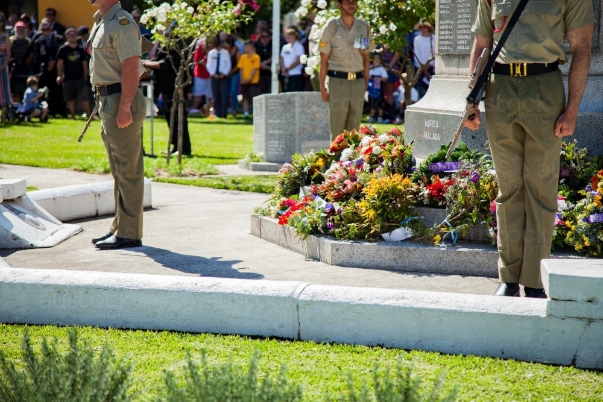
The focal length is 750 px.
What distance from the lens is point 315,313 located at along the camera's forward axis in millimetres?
4051

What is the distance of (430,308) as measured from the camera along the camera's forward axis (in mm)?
3861

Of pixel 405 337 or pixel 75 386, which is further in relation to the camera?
pixel 405 337

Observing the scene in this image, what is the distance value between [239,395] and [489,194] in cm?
339

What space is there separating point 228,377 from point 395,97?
1907 centimetres

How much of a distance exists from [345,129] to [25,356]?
735 cm

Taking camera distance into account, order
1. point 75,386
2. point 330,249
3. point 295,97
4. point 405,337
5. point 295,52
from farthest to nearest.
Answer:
point 295,52
point 295,97
point 330,249
point 405,337
point 75,386

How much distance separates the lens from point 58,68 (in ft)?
63.1

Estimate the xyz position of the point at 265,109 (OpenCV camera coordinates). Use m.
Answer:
(-0.60, -1.50, 12.38)

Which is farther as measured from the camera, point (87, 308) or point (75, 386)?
point (87, 308)

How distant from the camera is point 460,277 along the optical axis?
528 cm

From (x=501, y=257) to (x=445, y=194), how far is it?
115 centimetres

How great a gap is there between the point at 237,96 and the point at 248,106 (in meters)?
0.52

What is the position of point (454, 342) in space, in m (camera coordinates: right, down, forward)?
(0.79, 0.73, 3.86)

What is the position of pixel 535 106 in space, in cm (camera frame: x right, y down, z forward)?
(132, -54, 426)

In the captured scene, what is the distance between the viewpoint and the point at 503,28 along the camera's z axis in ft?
14.1

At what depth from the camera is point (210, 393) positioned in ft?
8.24

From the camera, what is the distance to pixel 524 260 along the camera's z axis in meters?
4.48

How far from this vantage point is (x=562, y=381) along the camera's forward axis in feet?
11.6

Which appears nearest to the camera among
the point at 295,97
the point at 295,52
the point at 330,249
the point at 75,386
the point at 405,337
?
the point at 75,386

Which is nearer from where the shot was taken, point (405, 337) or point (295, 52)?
point (405, 337)

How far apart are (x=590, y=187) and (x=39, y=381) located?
4.08m

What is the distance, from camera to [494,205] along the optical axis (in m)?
5.31
